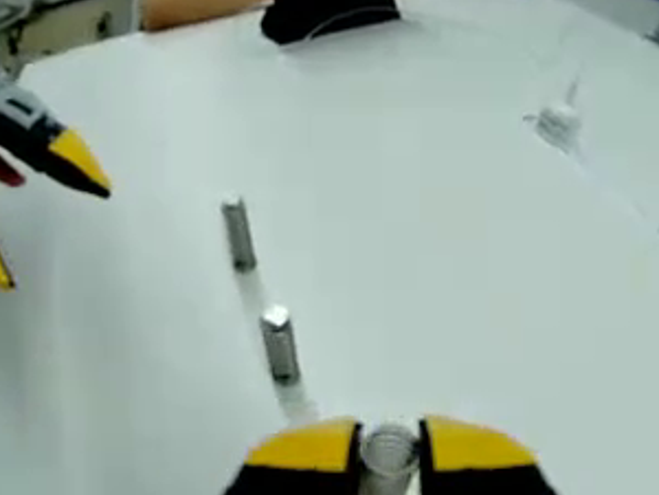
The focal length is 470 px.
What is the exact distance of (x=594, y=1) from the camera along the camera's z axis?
6.076ft

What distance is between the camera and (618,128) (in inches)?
17.86

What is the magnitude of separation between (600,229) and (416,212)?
0.516 ft

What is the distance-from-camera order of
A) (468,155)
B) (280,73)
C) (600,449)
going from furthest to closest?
1. (280,73)
2. (468,155)
3. (600,449)

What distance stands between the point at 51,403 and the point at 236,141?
0.281 meters

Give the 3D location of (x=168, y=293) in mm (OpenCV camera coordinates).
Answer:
(-108, 32, 295)

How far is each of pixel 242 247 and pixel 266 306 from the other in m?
0.041

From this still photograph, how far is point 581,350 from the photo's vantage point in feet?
0.845

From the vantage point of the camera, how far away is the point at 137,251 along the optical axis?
32.1 centimetres

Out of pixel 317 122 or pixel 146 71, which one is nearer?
pixel 317 122

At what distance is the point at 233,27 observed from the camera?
0.653 meters

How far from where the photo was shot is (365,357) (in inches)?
10.36

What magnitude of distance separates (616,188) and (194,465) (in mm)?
412

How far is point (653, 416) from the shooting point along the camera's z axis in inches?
8.57

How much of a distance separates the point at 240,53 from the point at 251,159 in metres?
0.251

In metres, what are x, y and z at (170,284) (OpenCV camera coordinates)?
(-0.108, 0.026, 0.301)

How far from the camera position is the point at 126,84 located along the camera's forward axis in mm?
516

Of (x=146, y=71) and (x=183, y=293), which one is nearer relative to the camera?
(x=183, y=293)

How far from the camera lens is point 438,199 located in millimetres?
362

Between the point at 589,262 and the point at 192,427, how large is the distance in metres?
0.294

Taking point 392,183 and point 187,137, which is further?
point 187,137

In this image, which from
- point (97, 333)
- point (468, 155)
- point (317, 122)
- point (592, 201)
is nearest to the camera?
point (97, 333)

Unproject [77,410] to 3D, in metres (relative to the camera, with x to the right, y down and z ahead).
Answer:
(-0.150, 0.097, 0.232)
